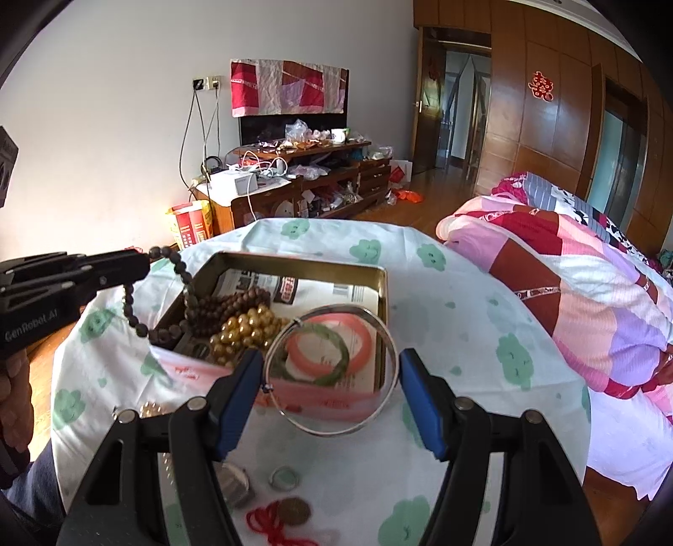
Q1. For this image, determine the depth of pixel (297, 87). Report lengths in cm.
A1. 122.6 cm

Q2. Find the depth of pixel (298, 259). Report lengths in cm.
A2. 27.2 cm

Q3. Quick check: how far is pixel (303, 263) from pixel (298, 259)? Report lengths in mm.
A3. 8 mm

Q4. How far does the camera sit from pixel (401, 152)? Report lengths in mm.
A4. 2607 mm

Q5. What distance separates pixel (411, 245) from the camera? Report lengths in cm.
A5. 36.6 cm

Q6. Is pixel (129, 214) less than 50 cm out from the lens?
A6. no

